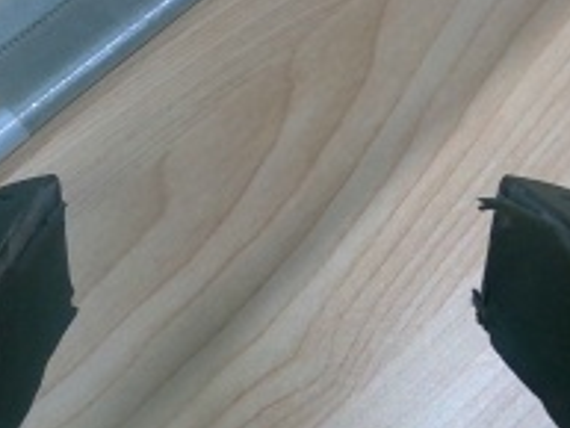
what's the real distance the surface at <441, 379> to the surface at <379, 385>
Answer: 17 mm.
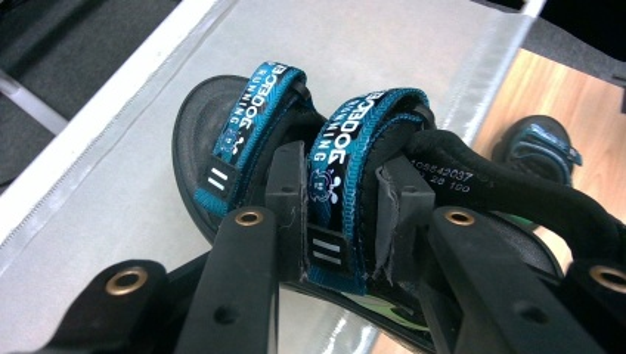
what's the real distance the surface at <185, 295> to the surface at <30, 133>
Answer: 1644 mm.
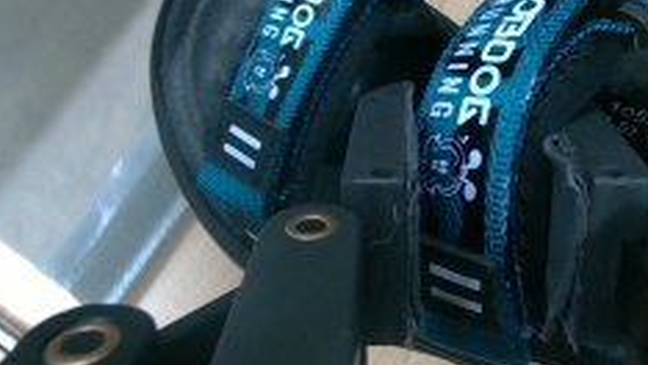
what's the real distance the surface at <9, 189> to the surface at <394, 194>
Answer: 268 mm.
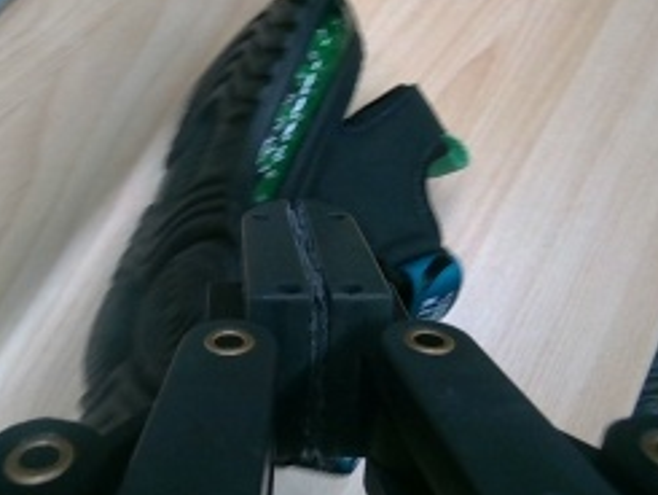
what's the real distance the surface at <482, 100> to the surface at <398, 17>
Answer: 54 mm.
